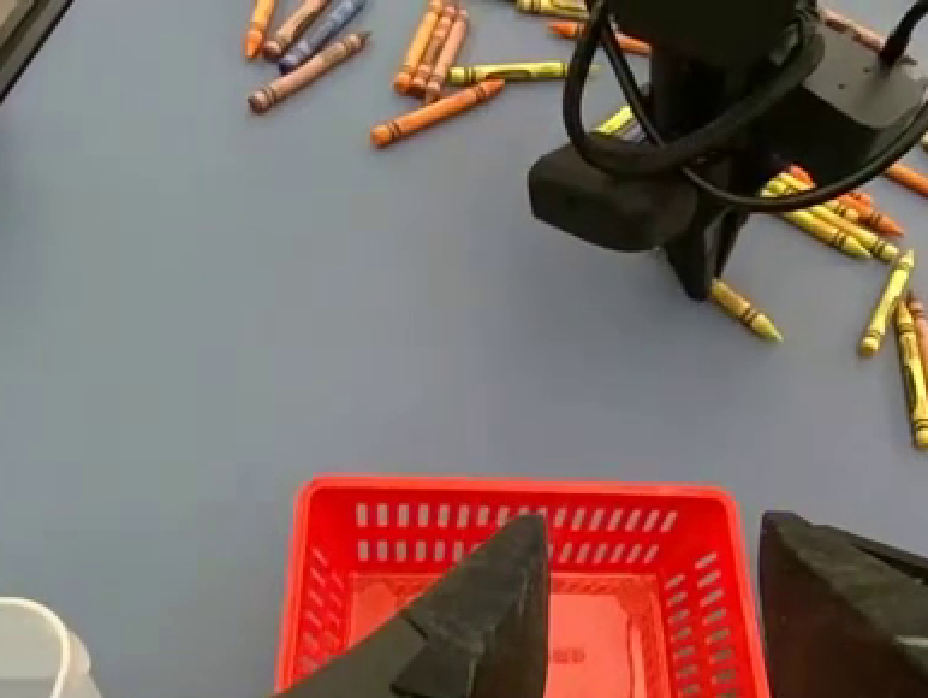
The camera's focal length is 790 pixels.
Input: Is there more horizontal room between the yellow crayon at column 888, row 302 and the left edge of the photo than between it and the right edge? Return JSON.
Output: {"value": "yes"}
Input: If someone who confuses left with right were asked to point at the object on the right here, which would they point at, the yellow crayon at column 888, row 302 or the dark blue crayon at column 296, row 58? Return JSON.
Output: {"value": "the dark blue crayon"}
